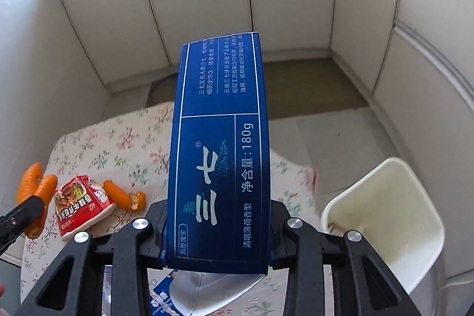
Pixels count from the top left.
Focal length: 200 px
- Guess how far the tall blue carton at 222,132 is from the lens. Measure in metres. No need to be exact.
- Looks like 0.08 meters.
- Determine the physical width of the tall blue carton at 222,132. Measure in metres. No need to be exact.
- It measures about 0.04 meters.
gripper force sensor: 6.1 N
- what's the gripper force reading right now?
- 6.1 newtons
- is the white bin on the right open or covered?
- it's open at the top.
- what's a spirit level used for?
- it's used to check if a surface is perfectly horizontal or vertical.
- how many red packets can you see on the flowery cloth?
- there's one red packet.
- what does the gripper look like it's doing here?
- it's holding up a blue box, maybe to move it somewhere else.
